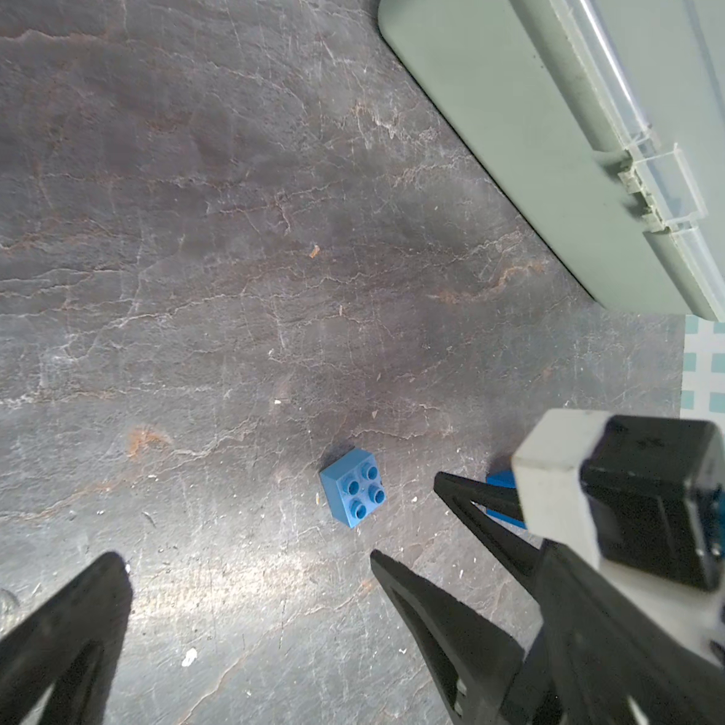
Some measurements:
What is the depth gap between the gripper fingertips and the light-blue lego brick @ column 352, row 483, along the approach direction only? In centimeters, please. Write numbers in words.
Thirteen centimetres

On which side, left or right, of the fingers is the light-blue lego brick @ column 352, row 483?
Right

